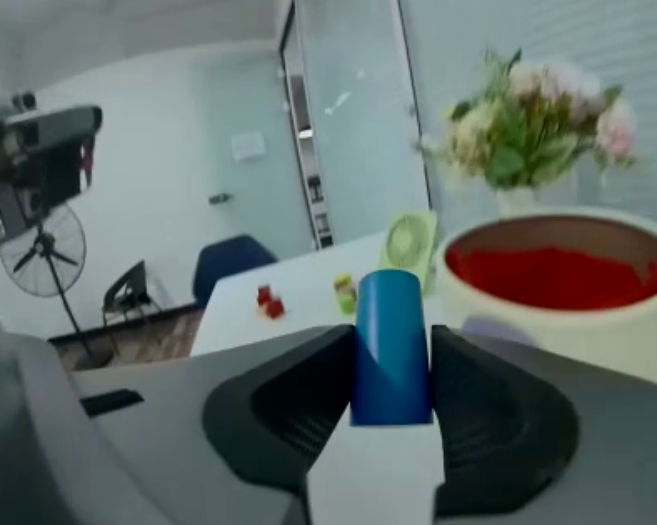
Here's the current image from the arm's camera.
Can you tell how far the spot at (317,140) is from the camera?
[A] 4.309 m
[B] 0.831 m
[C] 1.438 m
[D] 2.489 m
[C]
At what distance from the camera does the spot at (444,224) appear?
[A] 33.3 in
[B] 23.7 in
[B]
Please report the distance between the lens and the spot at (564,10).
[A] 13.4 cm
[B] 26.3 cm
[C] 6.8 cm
[A]
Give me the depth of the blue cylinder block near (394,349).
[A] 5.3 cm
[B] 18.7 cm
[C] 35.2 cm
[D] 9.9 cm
[D]
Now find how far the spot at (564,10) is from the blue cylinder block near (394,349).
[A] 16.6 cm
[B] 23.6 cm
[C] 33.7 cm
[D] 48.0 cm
[D]
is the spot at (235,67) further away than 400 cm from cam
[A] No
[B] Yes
[A]
